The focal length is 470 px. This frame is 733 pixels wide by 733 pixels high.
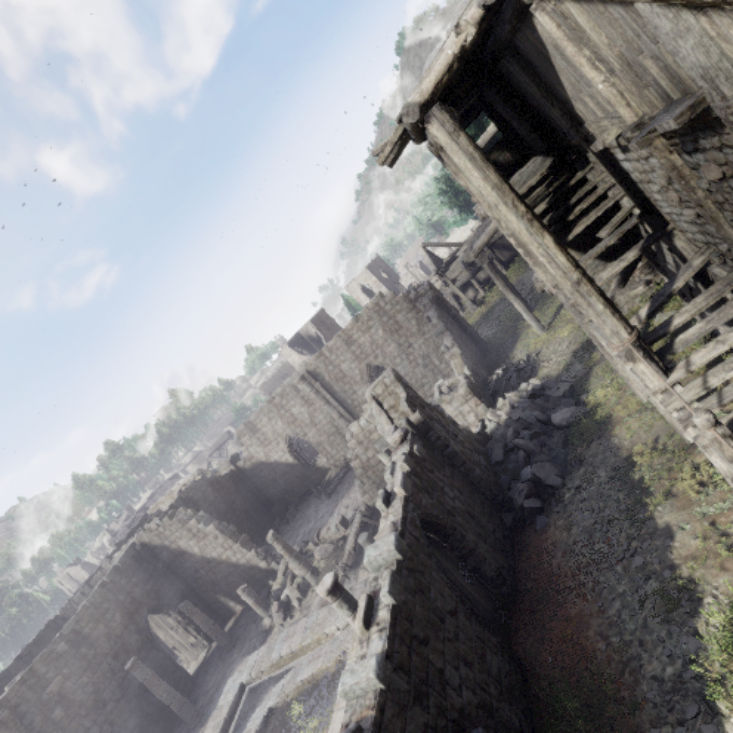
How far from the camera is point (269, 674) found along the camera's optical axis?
761 inches

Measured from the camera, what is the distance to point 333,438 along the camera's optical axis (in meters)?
33.1

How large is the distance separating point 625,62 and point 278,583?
24369 mm

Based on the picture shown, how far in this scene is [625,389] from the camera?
14793 mm

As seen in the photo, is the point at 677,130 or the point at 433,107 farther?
the point at 433,107

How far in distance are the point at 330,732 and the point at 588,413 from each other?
11.8 meters

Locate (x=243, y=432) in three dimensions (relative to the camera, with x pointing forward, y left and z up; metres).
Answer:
(34.17, 9.04, -4.69)

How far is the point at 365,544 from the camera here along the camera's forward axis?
64.6ft

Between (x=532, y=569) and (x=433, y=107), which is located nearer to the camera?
(x=433, y=107)

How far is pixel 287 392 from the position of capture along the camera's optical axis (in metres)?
32.3

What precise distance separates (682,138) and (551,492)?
10252 millimetres

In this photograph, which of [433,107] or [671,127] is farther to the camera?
[433,107]

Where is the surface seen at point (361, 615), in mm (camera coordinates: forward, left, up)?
(8327, 116, -4231)

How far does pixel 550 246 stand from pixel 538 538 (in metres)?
8.57

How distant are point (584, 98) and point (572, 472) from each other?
32.5 feet

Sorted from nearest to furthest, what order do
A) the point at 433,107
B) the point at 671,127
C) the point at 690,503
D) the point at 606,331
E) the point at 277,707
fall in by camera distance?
the point at 671,127, the point at 433,107, the point at 606,331, the point at 690,503, the point at 277,707

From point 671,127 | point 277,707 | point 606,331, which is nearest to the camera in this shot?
point 671,127

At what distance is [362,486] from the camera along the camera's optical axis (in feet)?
73.5

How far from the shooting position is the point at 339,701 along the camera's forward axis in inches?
560

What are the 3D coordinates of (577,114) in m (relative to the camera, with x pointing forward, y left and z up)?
(8.94, -3.95, 4.78)

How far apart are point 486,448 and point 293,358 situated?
47.0 metres

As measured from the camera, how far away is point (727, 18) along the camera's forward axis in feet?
13.9

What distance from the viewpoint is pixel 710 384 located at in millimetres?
7975
